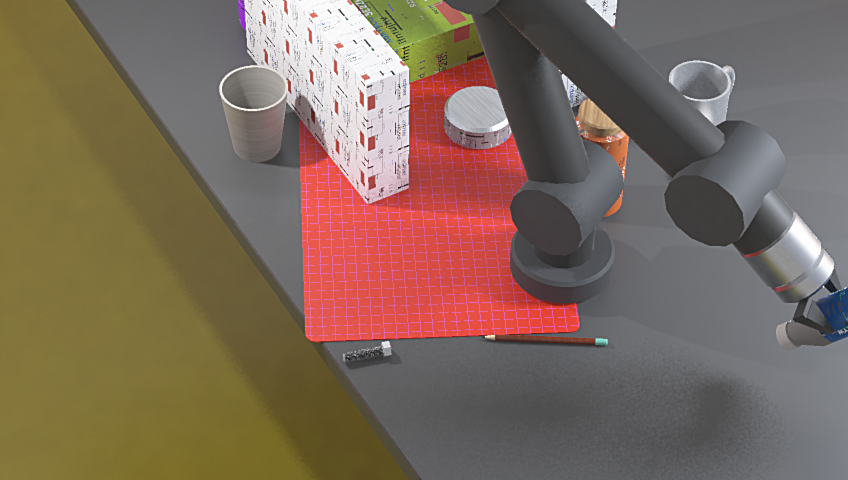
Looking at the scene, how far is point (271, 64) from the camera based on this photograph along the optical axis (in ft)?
8.640

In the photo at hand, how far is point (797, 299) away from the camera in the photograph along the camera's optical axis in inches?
86.59

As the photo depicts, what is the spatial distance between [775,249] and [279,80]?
67.6 cm

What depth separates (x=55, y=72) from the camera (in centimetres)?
385.2

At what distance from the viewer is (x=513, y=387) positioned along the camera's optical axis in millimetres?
2311

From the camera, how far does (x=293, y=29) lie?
8.263 ft

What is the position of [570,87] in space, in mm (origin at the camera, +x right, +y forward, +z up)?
(181, 2605, 188)

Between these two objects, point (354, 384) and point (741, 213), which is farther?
point (354, 384)

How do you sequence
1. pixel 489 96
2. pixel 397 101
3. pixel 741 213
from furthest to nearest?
pixel 489 96
pixel 397 101
pixel 741 213

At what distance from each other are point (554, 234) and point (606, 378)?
0.168m

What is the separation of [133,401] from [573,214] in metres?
1.218

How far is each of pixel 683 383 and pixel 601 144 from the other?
11.51 inches

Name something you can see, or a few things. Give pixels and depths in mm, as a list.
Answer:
- can [476,118]: 2564 mm
- pen [547,339]: 2353 mm

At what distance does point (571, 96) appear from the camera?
2617mm

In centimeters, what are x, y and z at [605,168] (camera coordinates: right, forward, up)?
(20.1, 233.8, 7.9)

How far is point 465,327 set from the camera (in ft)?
7.777

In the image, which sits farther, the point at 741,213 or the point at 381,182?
the point at 381,182

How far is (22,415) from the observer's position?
328.3 cm
